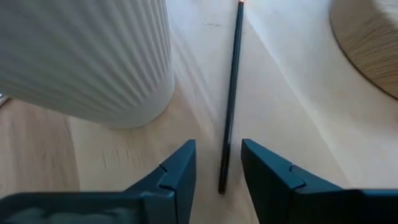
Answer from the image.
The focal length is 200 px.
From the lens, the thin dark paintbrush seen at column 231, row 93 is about 4.3 inches away.
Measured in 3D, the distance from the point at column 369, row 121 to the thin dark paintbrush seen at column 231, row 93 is 2.8 inches.
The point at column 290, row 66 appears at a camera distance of 4.4 inches.
